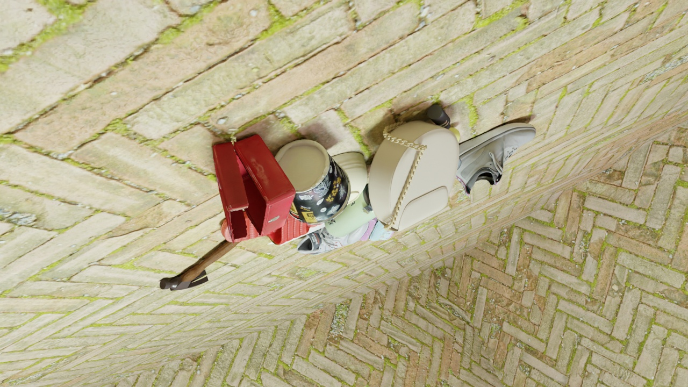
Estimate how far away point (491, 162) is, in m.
1.22
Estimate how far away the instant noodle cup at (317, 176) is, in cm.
88.7
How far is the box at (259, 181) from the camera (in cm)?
82.0
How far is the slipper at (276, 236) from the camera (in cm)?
110.7
